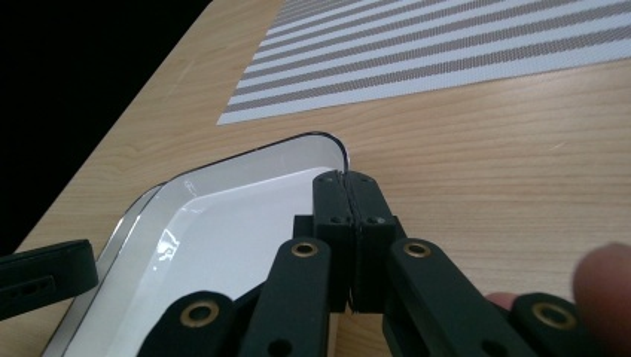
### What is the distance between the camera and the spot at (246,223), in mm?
Approximately 193 mm.

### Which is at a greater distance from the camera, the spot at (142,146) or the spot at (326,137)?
The spot at (142,146).

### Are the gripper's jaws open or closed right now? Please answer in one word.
Closed

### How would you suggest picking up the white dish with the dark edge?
Grip it by the rim.

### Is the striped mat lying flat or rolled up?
The striped mat is lying flat on the table.

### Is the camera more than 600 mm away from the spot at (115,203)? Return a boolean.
False

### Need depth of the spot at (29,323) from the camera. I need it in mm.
About 232 mm.

